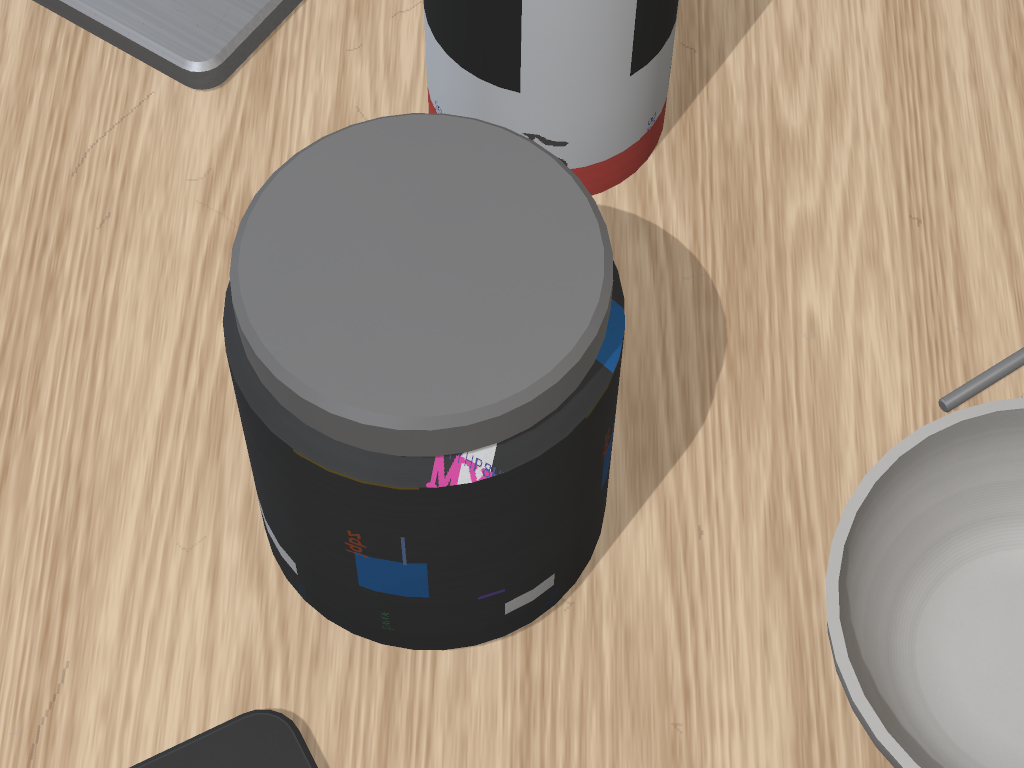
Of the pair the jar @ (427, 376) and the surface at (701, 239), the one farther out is the surface at (701, 239).
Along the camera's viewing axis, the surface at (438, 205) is 421 millimetres out.
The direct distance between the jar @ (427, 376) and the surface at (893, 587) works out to 151 millimetres.
